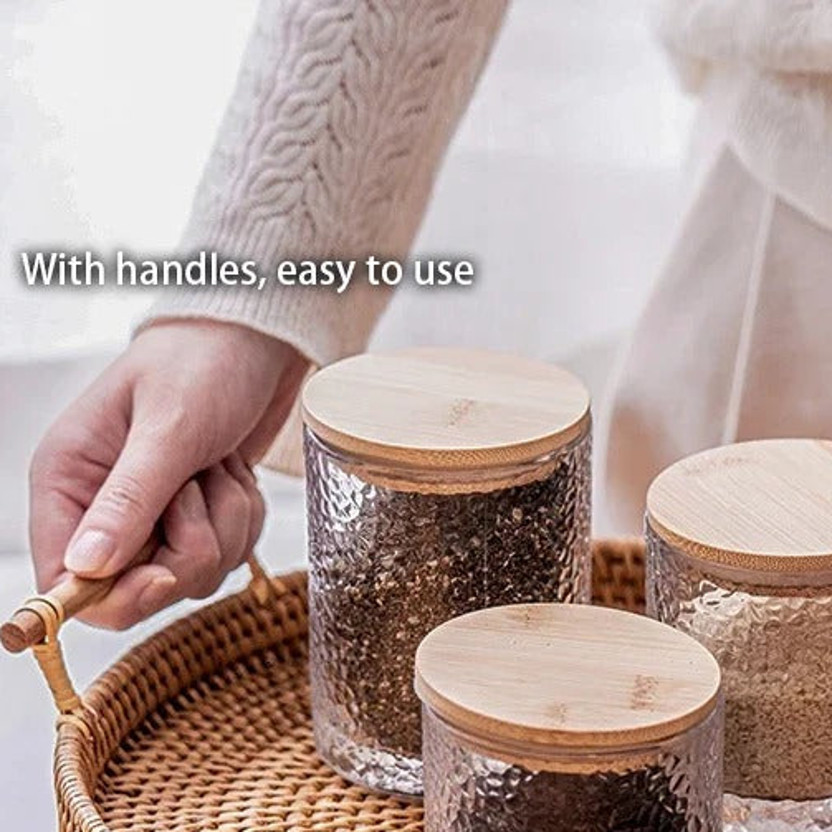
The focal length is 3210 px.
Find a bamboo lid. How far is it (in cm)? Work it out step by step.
Pixel: (564, 675)
Endpoints: (416, 669), (717, 685)
Size in pixels = √((717 - 416)² + (685 - 669)²) = 301 px
Physical size ≈ 9.3 cm
Distance = focal length · physical size / size in pixels = 3210 · 9.3 / 301 = 99.2 cm
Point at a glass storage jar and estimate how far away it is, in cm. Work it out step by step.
Pixel: (429, 528)
Endpoints: (336, 769), (495, 356)
Size in pixels = √((495 - 336)² + (769 - 356)²) = 443 px
Physical size ≈ 15.1 cm
Distance = focal length · physical size / size in pixels = 3210 · 15.1 / 443 = 109.4 cm
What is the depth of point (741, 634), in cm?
104.0
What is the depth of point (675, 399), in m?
1.348
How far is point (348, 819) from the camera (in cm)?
110.1
